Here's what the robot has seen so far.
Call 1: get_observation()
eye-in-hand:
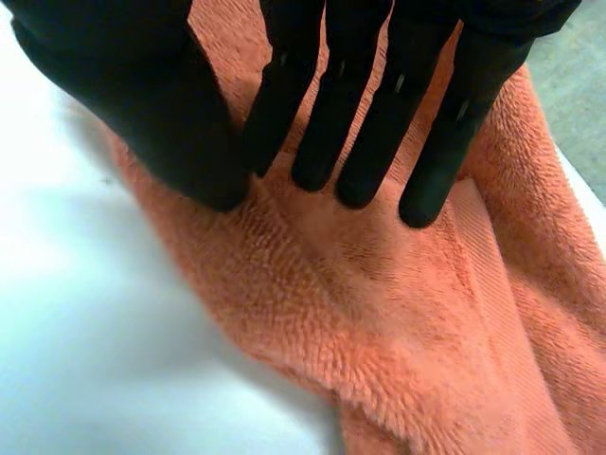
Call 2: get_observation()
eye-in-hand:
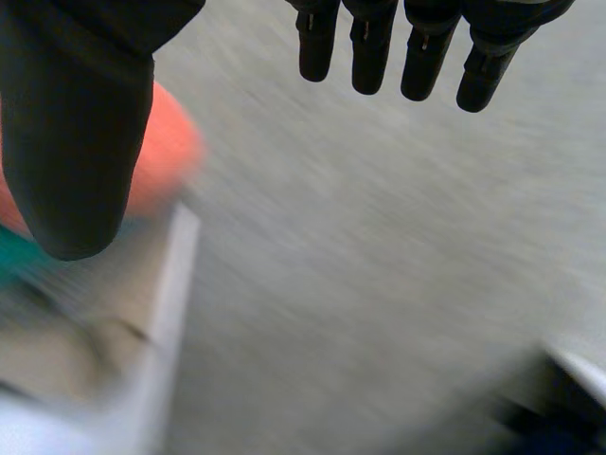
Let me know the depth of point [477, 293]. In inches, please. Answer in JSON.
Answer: {"result_in": 35.2}
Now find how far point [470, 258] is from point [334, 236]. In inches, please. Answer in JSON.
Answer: {"result_in": 13.2}
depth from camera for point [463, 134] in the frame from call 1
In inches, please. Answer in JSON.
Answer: {"result_in": 5.0}
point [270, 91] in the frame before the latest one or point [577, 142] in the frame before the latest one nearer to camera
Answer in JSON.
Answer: {"result": "point [270, 91] in the frame before the latest one"}
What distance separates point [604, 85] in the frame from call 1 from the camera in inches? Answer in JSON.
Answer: {"result_in": 24.5}
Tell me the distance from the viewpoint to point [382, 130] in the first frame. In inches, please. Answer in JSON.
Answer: {"result_in": 5.3}
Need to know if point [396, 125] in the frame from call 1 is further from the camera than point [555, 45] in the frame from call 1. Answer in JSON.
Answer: {"result": false}
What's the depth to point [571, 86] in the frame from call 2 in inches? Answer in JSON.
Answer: {"result_in": 27.2}
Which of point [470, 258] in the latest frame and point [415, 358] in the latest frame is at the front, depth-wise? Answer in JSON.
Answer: {"result": "point [470, 258] in the latest frame"}
